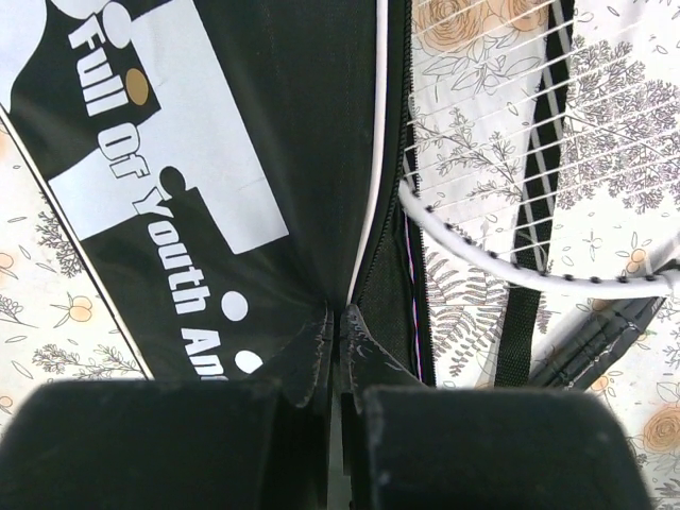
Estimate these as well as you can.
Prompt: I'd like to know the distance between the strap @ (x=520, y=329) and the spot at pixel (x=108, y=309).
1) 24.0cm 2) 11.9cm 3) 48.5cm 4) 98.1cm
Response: 1

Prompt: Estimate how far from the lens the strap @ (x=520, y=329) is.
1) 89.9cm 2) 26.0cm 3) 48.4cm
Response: 2

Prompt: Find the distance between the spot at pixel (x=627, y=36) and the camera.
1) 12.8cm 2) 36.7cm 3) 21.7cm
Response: 3

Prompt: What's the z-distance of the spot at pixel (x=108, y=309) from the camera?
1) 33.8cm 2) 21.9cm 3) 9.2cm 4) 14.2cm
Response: 2

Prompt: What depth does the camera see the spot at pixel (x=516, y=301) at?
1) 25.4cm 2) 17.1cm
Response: 1

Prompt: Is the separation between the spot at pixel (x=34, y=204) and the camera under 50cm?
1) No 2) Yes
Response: 2

